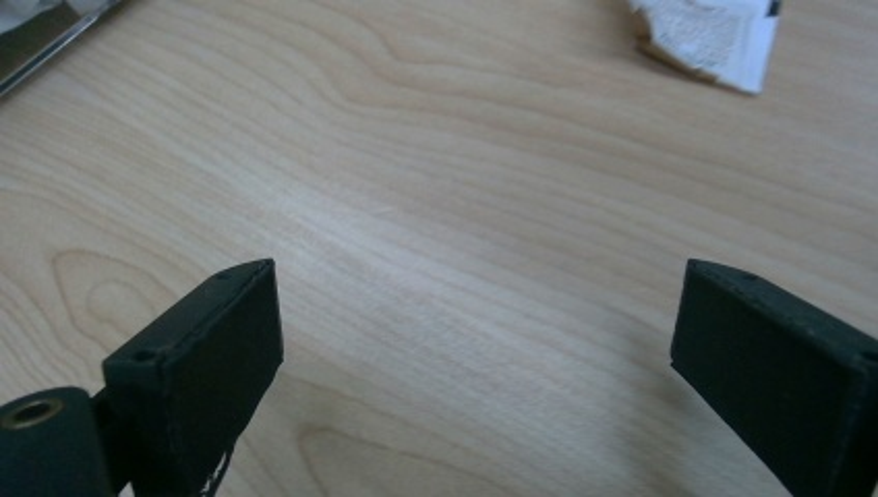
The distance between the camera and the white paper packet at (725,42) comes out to fifteen centimetres.
